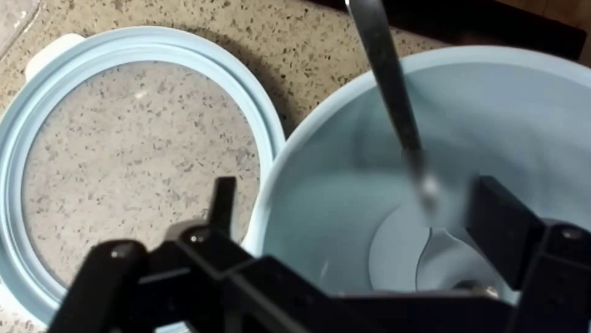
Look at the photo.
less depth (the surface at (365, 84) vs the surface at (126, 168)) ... the surface at (365, 84)
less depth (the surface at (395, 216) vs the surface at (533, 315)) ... the surface at (533, 315)
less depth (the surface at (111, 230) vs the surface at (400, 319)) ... the surface at (400, 319)
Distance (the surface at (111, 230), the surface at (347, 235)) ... 0.140m
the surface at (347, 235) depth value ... 0.242m
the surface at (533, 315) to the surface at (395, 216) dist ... 0.173m
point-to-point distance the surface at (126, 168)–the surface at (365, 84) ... 0.157m
